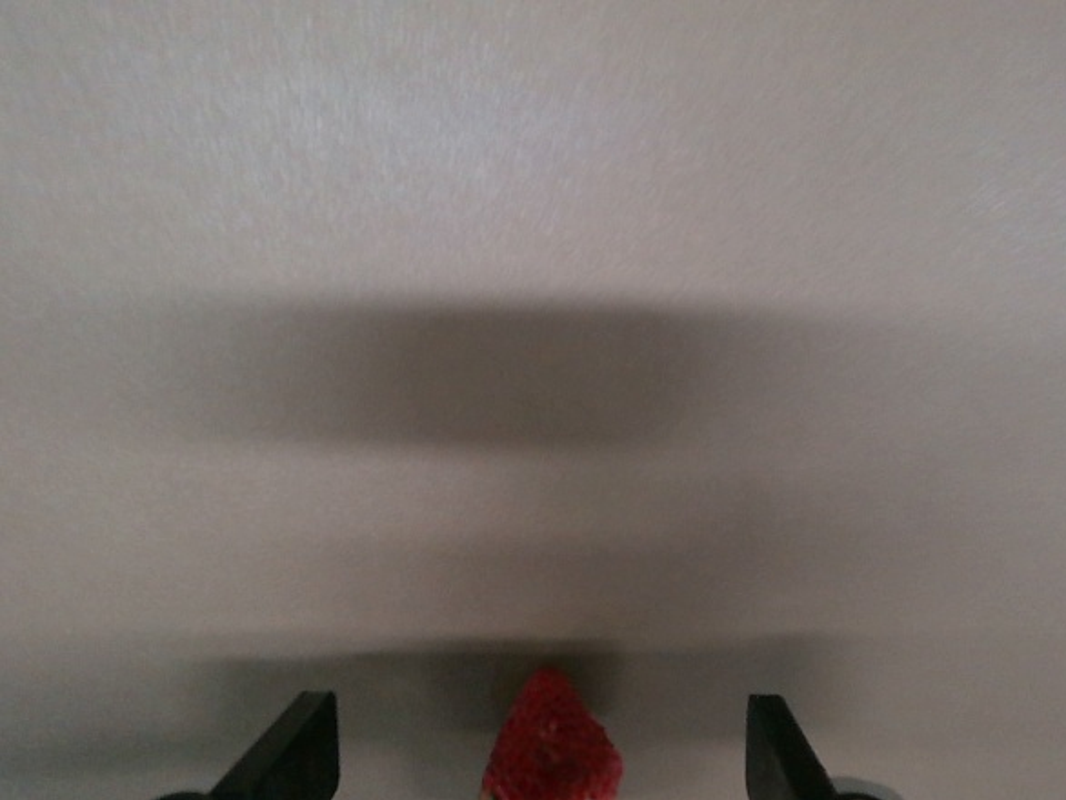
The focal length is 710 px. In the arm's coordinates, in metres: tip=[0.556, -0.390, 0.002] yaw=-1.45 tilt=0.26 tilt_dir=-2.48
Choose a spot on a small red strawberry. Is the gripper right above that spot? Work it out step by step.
Small red strawberry: at (555, 768)
Spot straight below the gripper: (543, 710)
Gap right in the image ≈ 0.001 m
Gap up in the image ≈ 0.001 m
Image right, in the arm's axes = (cos(yaw), sin(yaw)) = (cos(-1.45), sin(-1.45)) = (0.121, -0.993)
Image up, in the arm's axes = (-sin(yaw), cos(yaw)) = (0.993, 0.121)
Move = gap right · image right + gap up · image up = 0.001 · (0.121, -0.993) + 0.001 · (0.993, 0.121) = (0.001, -0.001) m
New position = tip + move = (0.556, -0.390) + (0.001, -0.001) = (0.557, -0.391) m
Length of the move = √(0.001² + (-0.001)²) = 0.001 m
Lined up (within 0.02 m)? 0.001 < 0.02, so yes
